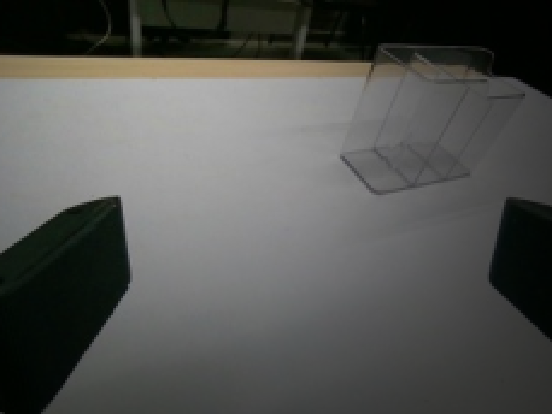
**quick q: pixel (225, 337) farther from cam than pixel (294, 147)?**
No.

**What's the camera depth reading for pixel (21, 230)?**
21.9 cm.

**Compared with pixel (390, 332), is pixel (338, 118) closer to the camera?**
No.

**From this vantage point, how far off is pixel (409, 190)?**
32.5 cm.

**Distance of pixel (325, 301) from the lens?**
22.3 cm.

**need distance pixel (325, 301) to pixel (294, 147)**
16.1 cm.

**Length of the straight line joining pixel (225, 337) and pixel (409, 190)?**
21.0 cm.

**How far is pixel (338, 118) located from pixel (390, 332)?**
24.7 cm.

